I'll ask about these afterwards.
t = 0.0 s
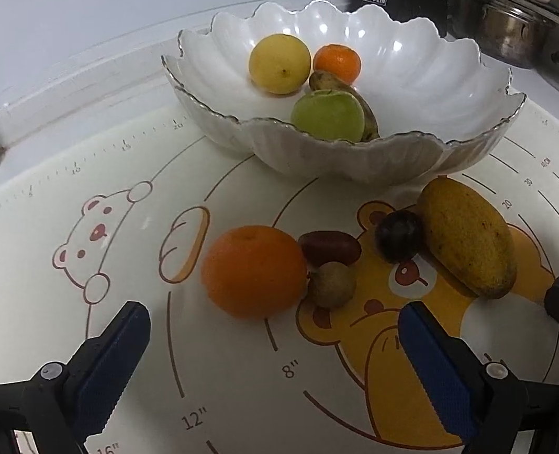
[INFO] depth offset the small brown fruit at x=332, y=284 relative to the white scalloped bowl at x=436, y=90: -12.3cm
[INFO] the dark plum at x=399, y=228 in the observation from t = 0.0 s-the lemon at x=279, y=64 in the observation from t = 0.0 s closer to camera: the dark plum
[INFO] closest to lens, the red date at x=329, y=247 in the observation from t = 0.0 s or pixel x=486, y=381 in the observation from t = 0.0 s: pixel x=486, y=381 in the observation from t = 0.0 s
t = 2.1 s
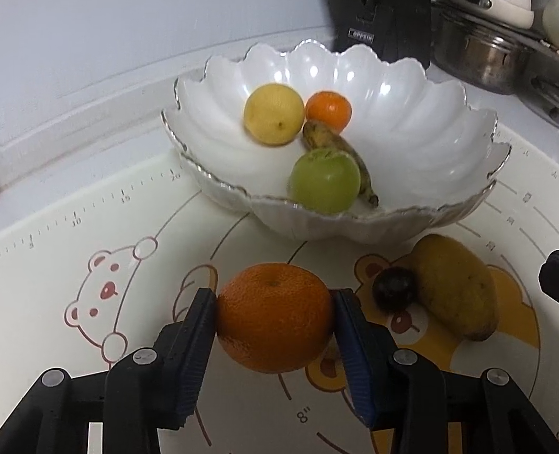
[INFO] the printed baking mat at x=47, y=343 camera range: 16.5cm
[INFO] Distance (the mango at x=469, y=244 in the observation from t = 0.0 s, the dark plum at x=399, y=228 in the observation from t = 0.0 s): 3.9cm
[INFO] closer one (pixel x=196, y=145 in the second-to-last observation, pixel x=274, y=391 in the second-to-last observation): pixel x=274, y=391 in the second-to-last observation
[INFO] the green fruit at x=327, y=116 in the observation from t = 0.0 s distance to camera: 18.3cm
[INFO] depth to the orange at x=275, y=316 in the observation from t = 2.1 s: 10.4cm
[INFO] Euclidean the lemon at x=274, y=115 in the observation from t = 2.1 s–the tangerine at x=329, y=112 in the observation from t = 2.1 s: 6.0cm
